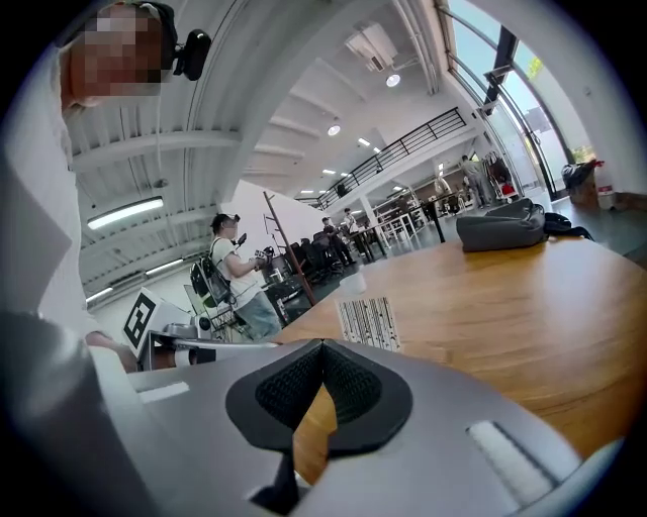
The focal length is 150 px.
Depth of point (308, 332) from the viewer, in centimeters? Close to 46.7 cm.
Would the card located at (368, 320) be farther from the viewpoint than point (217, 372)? yes
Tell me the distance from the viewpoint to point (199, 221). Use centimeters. Roughly 302.1 cm.
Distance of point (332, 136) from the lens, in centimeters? About 457.9 cm.
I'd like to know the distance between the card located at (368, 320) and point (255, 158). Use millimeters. About 5781 mm apart.
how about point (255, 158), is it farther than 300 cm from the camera yes
